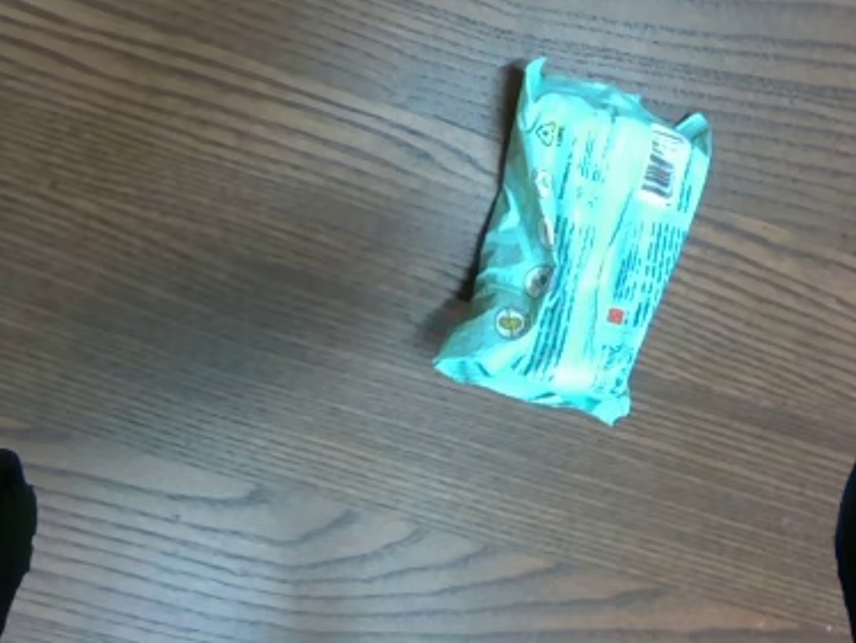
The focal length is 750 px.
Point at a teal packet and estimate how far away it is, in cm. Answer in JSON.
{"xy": [607, 165], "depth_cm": 26.9}
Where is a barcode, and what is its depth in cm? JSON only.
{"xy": [667, 143], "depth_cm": 27.4}
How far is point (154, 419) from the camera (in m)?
0.30
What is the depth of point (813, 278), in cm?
30.9
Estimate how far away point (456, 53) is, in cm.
28.4
